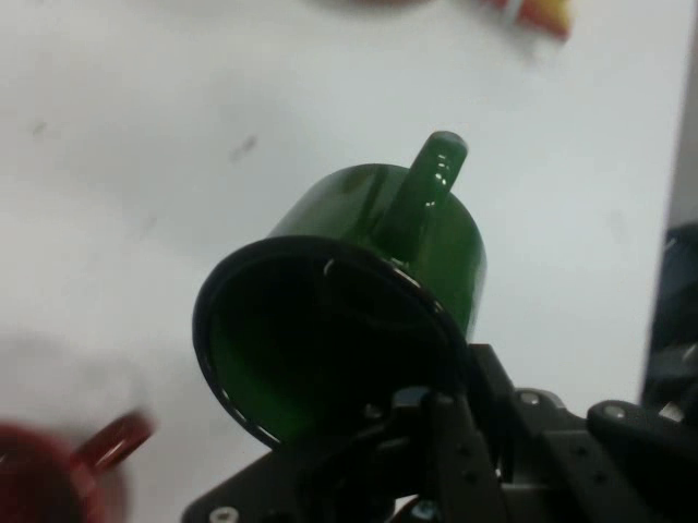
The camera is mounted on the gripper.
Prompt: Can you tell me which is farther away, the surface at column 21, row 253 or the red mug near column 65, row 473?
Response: surface at column 21, row 253

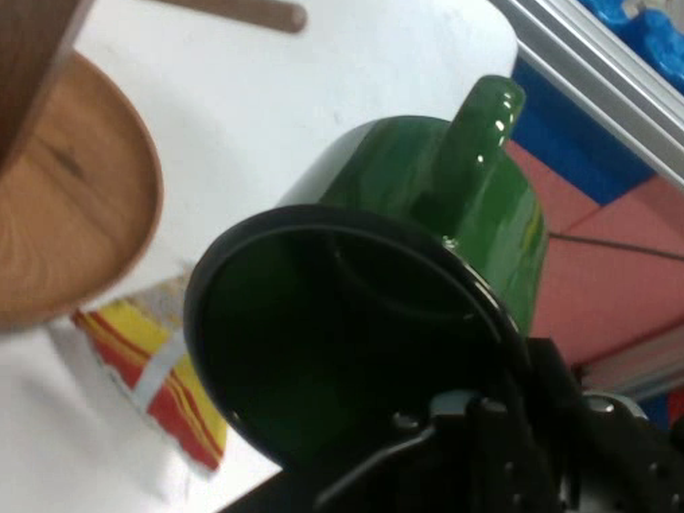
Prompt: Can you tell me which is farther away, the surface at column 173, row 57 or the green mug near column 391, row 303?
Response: surface at column 173, row 57

